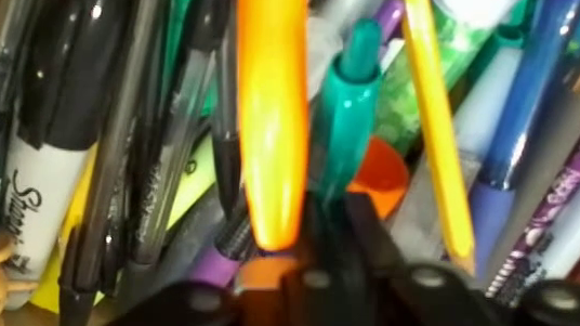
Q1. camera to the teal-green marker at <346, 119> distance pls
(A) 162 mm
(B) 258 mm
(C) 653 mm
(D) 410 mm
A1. (A)

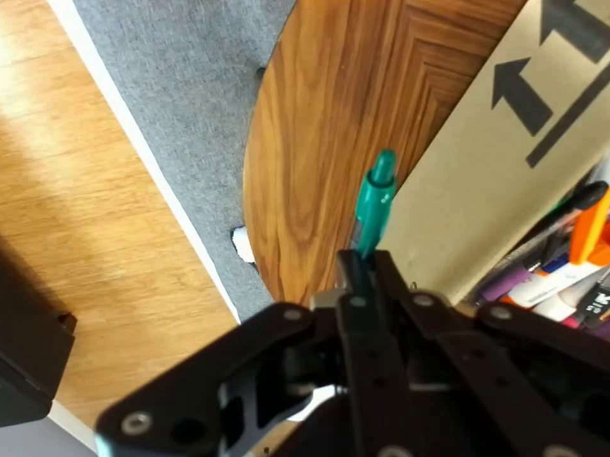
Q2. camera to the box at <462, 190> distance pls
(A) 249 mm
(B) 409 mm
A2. (A)

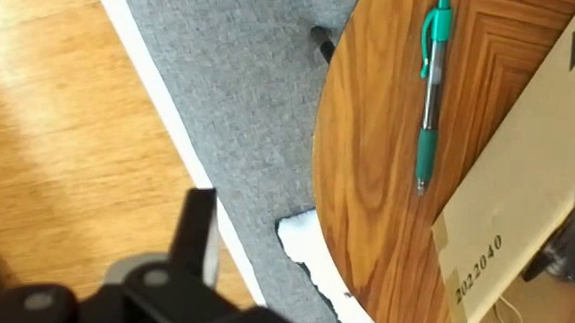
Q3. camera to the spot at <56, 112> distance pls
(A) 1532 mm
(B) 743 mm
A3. (A)

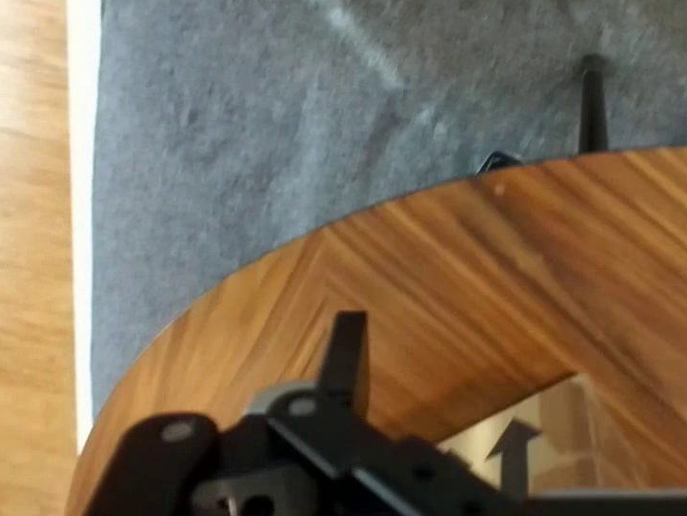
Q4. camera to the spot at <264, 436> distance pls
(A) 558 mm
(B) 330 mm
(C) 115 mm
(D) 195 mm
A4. (C)

